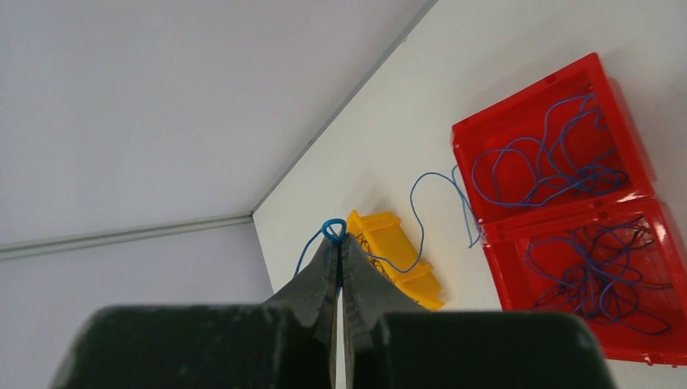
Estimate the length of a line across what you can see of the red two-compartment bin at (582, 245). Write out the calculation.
True size ~ 23.9 cm
Opposite edges: (518, 93), (627, 359)
Size in pixels = sqrt((627 - 518)**2 + (359 - 93)**2) = 287 px
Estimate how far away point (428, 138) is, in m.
0.51
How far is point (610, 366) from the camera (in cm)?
35.1
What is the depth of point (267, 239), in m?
0.97
